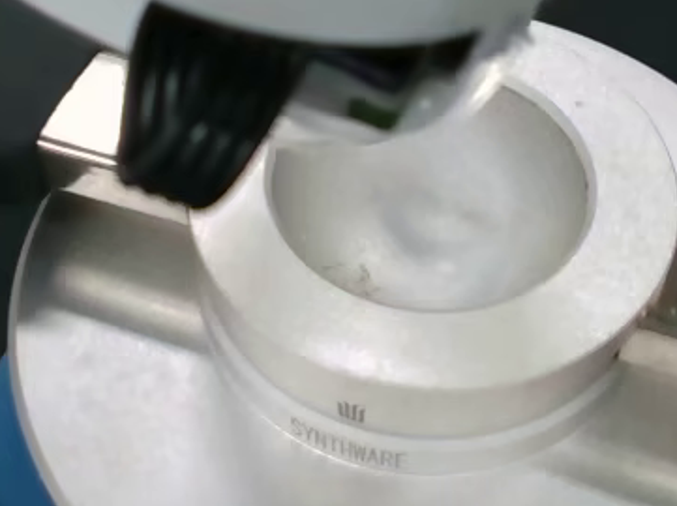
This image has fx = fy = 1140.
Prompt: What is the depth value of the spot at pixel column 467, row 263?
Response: Somewhere near 0.188 meters.

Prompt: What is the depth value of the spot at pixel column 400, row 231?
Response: Somewhere near 0.191 meters.

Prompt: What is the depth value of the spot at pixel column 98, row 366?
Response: Somewhere near 0.190 meters.

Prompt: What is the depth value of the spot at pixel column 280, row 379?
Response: Somewhere near 0.173 meters.

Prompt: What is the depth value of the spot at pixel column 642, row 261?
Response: Somewhere near 0.172 meters.

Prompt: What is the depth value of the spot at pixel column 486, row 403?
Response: Somewhere near 0.166 meters.

